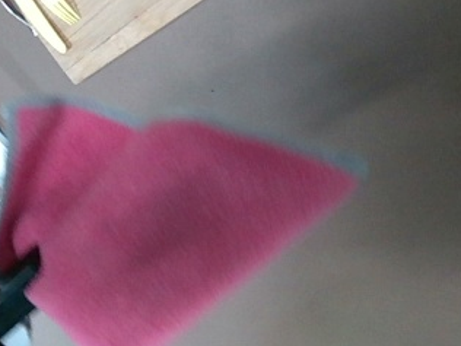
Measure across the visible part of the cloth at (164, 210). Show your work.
Physical size ≈ 12.6 cm
Opposite edges: (73, 106), (233, 290)
Size in the image = √((233 − 73)² + (290 − 106)²) = 244 px
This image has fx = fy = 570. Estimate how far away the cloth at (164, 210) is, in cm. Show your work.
Distance = focal length × physical size ÷ size in the image = 570 × 12.6 ÷ 244 = 29.4 cm
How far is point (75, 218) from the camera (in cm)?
28.7
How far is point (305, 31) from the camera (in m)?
0.40
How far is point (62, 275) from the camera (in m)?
0.29
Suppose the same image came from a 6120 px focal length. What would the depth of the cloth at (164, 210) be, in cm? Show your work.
Distance = focal length × physical size ÷ size in the image = 6120 × 12.6 ÷ 244 = 316.0 cm
